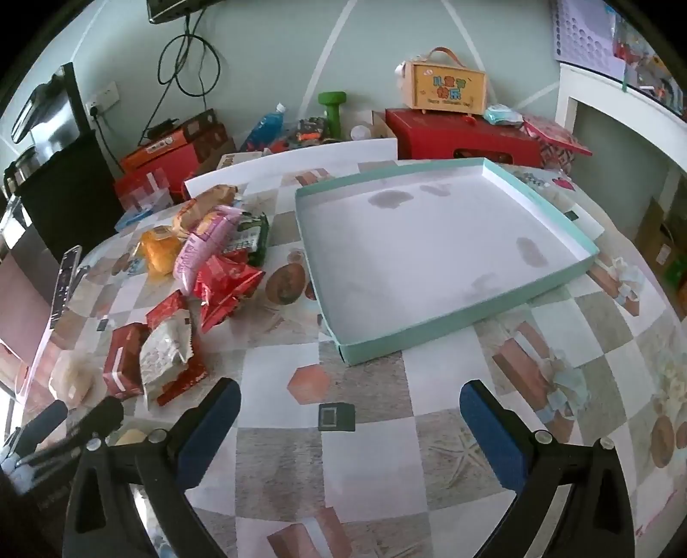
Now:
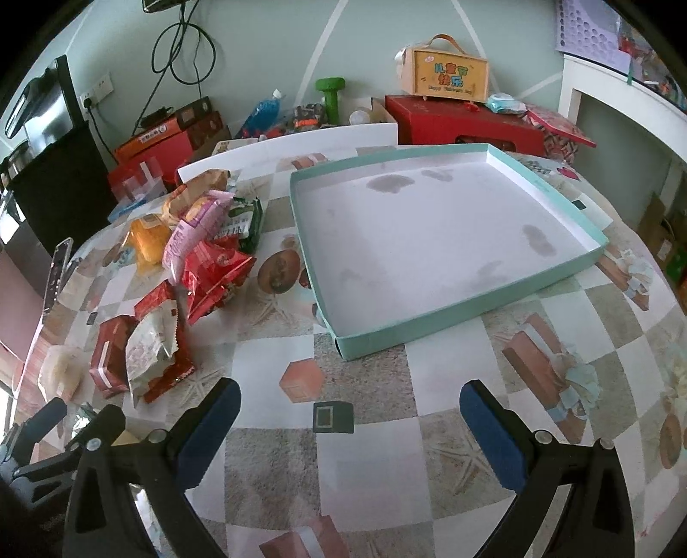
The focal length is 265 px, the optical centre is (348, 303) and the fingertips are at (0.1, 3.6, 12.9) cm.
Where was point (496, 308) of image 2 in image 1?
[488, 317]
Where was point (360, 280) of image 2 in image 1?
[362, 292]
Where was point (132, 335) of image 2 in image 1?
[147, 341]
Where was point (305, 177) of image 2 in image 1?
[309, 193]
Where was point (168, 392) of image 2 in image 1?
[181, 395]
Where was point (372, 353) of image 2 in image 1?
[373, 359]
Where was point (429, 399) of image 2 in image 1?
[423, 401]
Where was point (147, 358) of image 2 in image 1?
[162, 363]
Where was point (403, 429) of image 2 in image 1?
[400, 427]
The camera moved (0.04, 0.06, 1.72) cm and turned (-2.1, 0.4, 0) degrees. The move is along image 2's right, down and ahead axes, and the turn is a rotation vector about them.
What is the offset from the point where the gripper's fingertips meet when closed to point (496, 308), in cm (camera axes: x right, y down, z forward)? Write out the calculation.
In image 1: (488, 317)
Lens distortion: too large to triangulate
Estimated depth ≈ 18.1 cm
Right of the camera ≈ 11.4 cm
Down from the camera ≈ 0.4 cm
Offset = (right, down, depth) - fingertips = (11.4, 0.4, 18.1) - (0.1, 3.6, 12.9) = (11.3, -3.2, 5.2) cm
Between the fingers? no
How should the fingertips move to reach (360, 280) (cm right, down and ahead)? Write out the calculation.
In image 1: (362, 292)
Lens distortion: small
Without the rotation = (362, 292) rotated by (2.1, -0.4, 0) degrees = (360, 282)
Parallax in y = 282 - 280 = 2 px, too small to triangulate
Estimated depth ≈ 20.9 cm
Right of the camera = (x - centre x) × depth / focal length = (360 - 348) × 20.9 / 265 = 0.9 cm
Down from the camera = (y - centre y) × depth / focal length = (280 - 303) × 20.9 / 265 = -1.8 cm
Offset = (right, down, depth) - fingertips = (0.9, -1.8, 20.9) - (0.1, 3.6, 12.9) = (0.8, -5.4, 8.0) cm
Between the fingers? no
